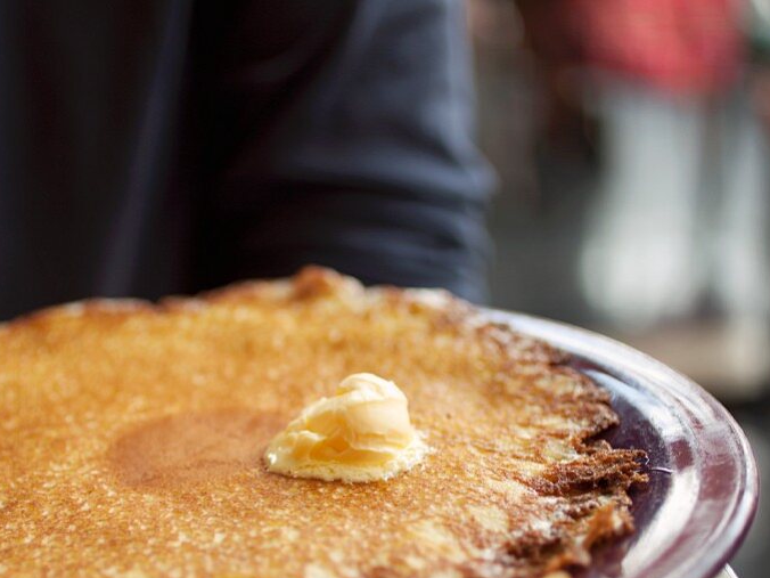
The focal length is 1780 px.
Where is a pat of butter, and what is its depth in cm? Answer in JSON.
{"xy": [350, 434], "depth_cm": 50.4}
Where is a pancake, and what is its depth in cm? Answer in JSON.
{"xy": [182, 482], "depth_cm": 51.3}
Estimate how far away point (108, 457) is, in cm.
53.8
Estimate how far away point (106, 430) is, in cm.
55.9
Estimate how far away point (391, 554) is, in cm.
45.7
